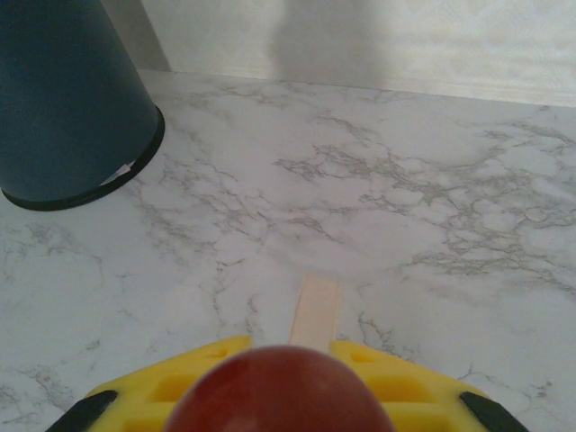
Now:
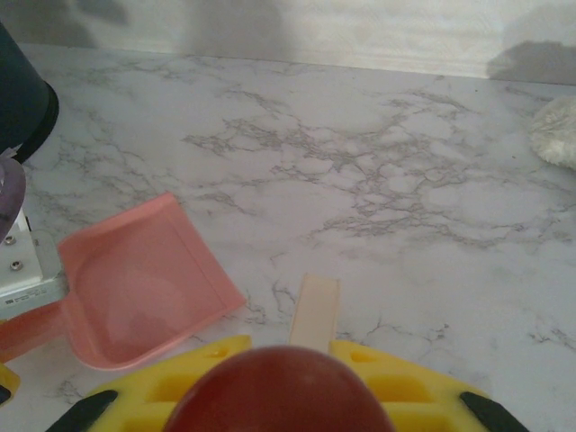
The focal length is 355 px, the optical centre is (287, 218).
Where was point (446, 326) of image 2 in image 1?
[549, 383]
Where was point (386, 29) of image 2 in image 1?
[487, 58]
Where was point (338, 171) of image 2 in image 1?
[429, 204]
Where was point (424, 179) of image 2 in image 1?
[524, 218]
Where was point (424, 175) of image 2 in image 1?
[524, 213]
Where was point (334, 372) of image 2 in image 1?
on the gripper
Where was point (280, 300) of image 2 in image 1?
[366, 332]
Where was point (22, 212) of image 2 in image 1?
moved
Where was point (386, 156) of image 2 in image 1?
[481, 191]
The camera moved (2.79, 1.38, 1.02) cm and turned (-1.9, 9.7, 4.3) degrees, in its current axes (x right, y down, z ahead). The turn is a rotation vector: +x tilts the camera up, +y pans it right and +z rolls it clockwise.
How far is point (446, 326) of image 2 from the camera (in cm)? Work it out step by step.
In image 1: (549, 383)
Lens distortion: small
Corrected for the turn = (549, 383) rotated by (1.9, -9.7, -4.3) degrees = (473, 338)
Parallax in x = 473 - 446 = 27 px
Pixels from centre = 473 - 287 = 186 px
Depth = (focal length * move right - pixels from centre * move ahead) / parallax = (355 * 2.79 - 186 * 1.02) / 27 = (990.45 - 189.72) / 27 = 800.73 / 27 = 29.7 cm
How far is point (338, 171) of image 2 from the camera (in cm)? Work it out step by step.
In image 1: (429, 204)
Lens distortion: small
Corrected for the turn = (429, 204) rotated by (1.9, -9.7, -4.3) degrees = (362, 185)
Parallax in x = 362 - 338 = 24 px
Pixels from centre = 362 - 287 = 75 px
Depth = (focal length * move right - pixels from centre * move ahead) / parallax = (355 * 2.79 - 75 * 1.02) / 24 = (990.45 - 76.5) / 24 = 913.95 / 24 = 38.1 cm
